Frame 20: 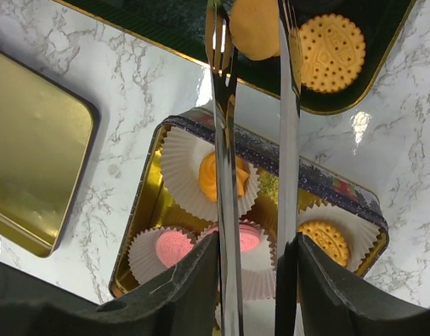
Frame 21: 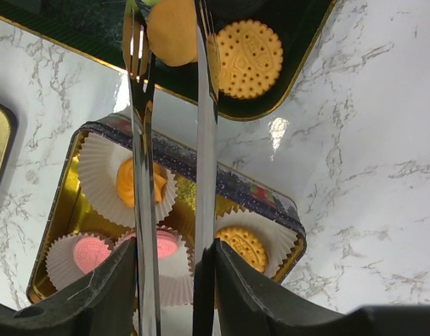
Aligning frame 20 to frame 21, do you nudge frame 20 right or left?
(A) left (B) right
A
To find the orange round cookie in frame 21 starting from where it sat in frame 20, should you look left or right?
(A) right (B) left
B
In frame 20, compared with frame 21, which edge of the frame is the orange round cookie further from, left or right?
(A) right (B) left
B
